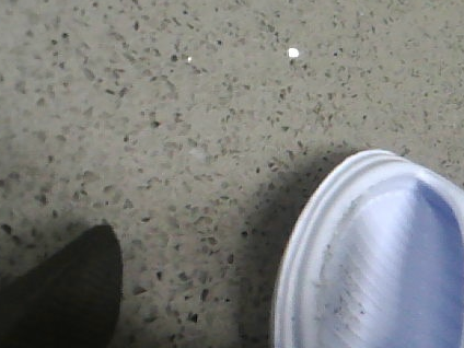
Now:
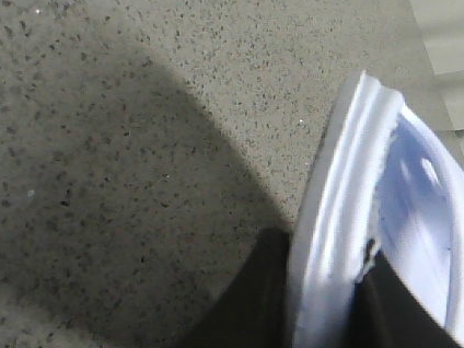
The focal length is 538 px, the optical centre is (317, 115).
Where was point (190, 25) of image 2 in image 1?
[436, 103]
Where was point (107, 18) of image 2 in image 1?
[365, 118]
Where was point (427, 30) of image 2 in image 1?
out of view
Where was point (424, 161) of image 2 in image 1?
moved
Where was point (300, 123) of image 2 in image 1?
out of view
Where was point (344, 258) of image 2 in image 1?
moved
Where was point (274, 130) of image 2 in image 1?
out of view
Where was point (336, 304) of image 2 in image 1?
moved
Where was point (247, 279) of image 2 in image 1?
on the gripper
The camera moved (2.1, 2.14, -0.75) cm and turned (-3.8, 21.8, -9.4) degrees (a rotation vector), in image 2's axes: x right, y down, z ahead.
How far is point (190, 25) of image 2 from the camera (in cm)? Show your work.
Match in image 1: (436, 103)
Lens distortion: small
With the camera's turn undone = (436, 103) rotated by (3.8, -21.8, 9.4) degrees = (233, 70)
Shift in y = 70 − 25 = 45 px
Pixels from centre = 70 − 115 = -45 px
Depth = (focal length × move down − pixels from centre × move ahead) / shift = (538 × 2.14 − (-45) × (-0.75)) / 45 = (1151.32 − 33.75) / 45 = 1117.57 / 45 = 24.8 cm
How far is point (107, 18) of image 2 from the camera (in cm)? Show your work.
Match in image 1: (365, 118)
Lens distortion: small
With the camera's turn undone = (365, 118) rotated by (3.8, -21.8, 9.4) degrees = (158, 72)
Shift in y = 72 − 18 = 54 px
Pixels from centre = 72 − 115 = -43 px
Depth = (focal length × move down − pixels from centre × move ahead) / shift = (538 × 2.14 − (-43) × (-0.75)) / 54 = (1151.32 − 32.25) / 54 = 1119.07 / 54 = 20.7 cm
